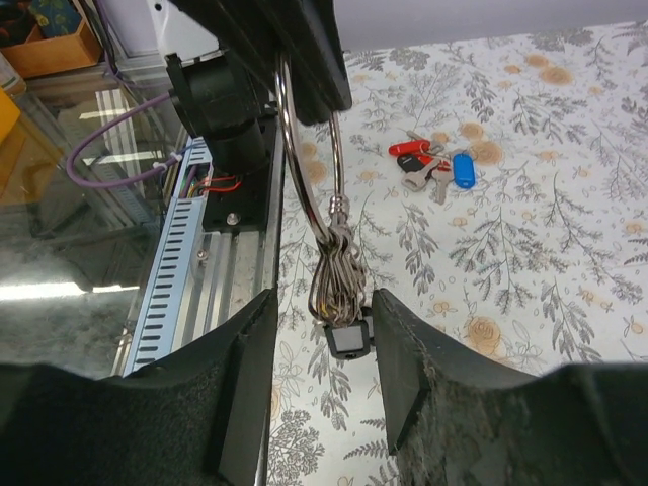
### Estimate how far pixel x=2, y=336 lies from pixel x=495, y=224 in the physical scene. Use inches.
About 19.6 inches.

### How far away from the viewer does pixel x=186, y=195 sit? Use inches.
About 18.3 inches.

### What's the distance to pixel x=2, y=336 from the camera position? Use inches.
About 15.0 inches.

### What's the camera's distance to pixel x=145, y=149? Use inches.
About 20.6 inches.

### Out of pixel x=23, y=68 and pixel x=42, y=182, which one is the farther away?
Pixel x=23, y=68.

### How far back from the lens is pixel x=495, y=224? Use inches.
About 15.6 inches.

### Is pixel x=351, y=401 more than 6.1 inches from where the picture was taken?
Yes.

### Compute the norm of the vector from pixel x=351, y=401 to pixel x=23, y=68. Use inches.
About 28.9 inches.

